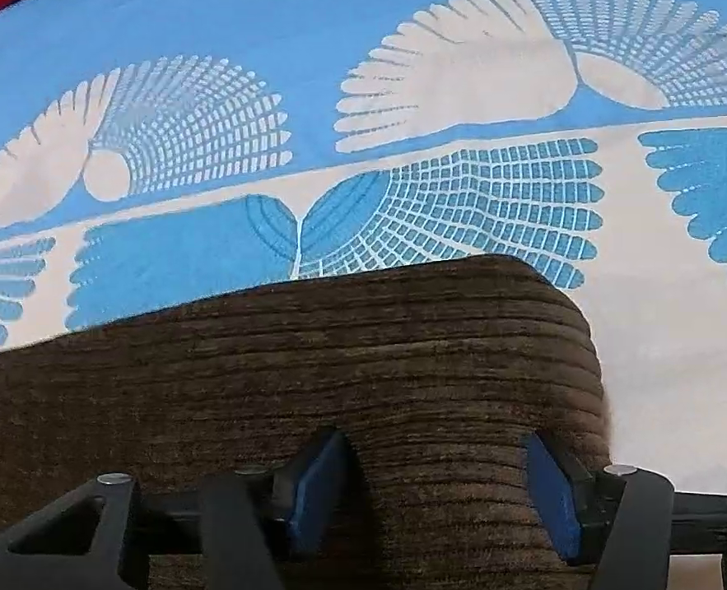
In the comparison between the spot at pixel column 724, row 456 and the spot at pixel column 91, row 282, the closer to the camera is the spot at pixel column 724, row 456.
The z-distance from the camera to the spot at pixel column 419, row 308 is 0.15 metres.
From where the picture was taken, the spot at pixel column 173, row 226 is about 0.31 metres away.
